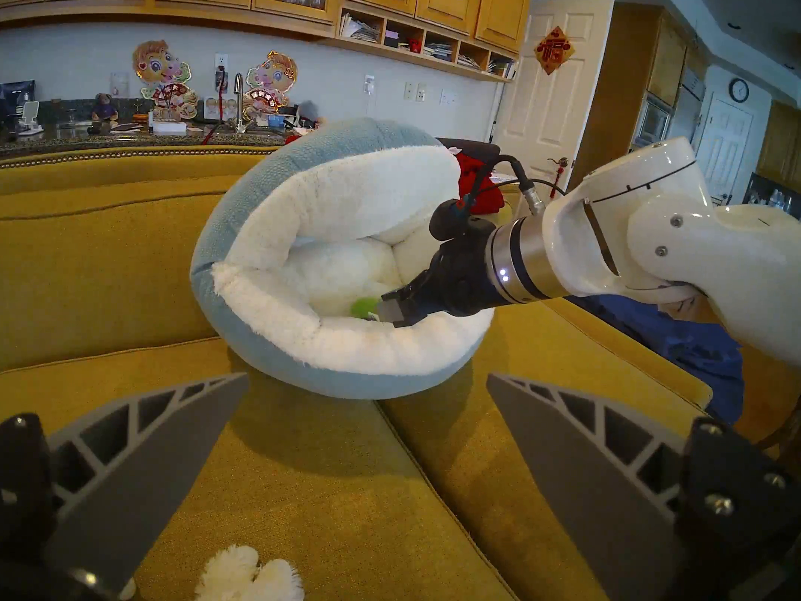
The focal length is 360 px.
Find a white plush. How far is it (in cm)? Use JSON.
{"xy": [339, 233], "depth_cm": 49.8}
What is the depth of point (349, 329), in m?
0.424
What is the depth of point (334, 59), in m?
2.003
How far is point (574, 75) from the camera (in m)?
2.220
